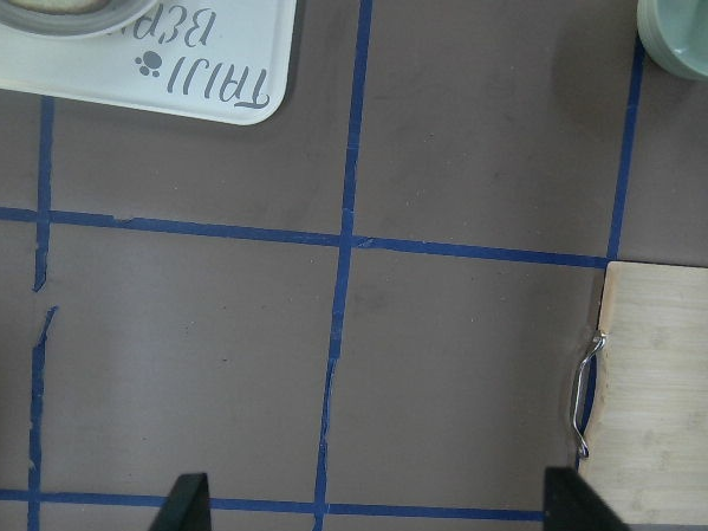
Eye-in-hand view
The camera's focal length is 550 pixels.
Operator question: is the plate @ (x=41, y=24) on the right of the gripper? No
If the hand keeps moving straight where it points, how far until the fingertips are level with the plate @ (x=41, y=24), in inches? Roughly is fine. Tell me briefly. The approach depth from the fingertips to the plate @ (x=41, y=24) is about 11 in.
